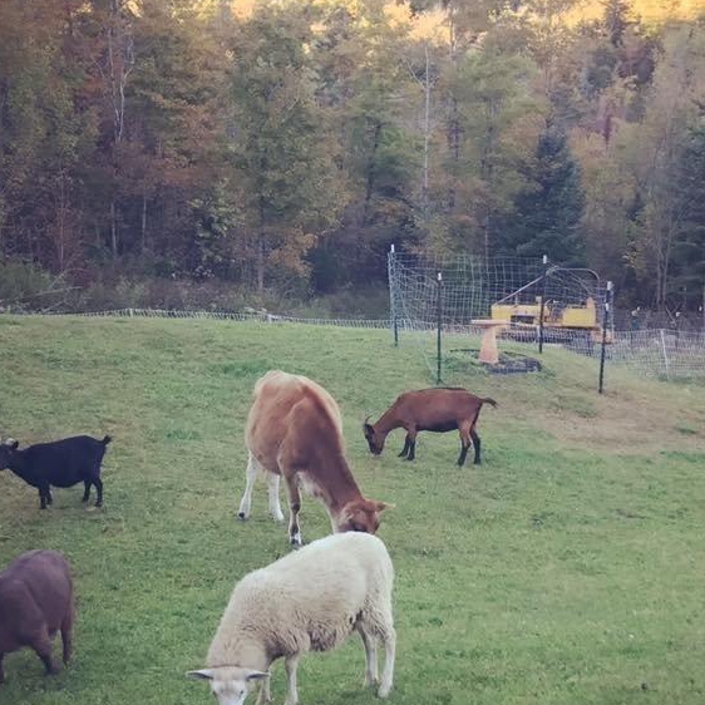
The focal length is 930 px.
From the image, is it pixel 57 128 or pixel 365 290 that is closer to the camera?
pixel 57 128

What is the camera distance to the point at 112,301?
1152 inches

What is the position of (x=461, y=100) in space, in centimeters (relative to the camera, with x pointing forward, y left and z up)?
(4247, -495, 1135)

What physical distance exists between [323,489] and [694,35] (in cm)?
4867

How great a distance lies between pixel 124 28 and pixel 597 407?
86.4ft

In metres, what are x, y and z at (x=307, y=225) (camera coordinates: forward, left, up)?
(39.22, 1.82, 5.28)

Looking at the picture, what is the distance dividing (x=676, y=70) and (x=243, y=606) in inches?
1741

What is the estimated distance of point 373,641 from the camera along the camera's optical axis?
23.1 feet

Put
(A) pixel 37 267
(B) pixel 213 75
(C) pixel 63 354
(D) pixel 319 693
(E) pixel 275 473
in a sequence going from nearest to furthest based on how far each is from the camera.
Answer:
(D) pixel 319 693 < (E) pixel 275 473 < (C) pixel 63 354 < (A) pixel 37 267 < (B) pixel 213 75

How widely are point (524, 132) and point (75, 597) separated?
37.4 meters

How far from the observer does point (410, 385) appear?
704 inches

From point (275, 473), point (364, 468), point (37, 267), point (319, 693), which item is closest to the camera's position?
point (319, 693)

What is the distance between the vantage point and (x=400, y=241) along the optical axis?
4252cm

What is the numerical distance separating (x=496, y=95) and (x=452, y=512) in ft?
109

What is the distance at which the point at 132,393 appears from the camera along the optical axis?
16064 mm

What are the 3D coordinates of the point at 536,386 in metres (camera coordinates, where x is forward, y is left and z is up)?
(18.98, -3.81, -0.72)

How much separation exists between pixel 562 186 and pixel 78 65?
788 inches

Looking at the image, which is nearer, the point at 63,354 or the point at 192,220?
the point at 63,354

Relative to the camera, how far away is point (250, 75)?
3711cm

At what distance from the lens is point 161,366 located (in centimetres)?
1770

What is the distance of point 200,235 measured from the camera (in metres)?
36.6

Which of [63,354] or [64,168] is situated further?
[64,168]

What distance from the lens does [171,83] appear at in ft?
121
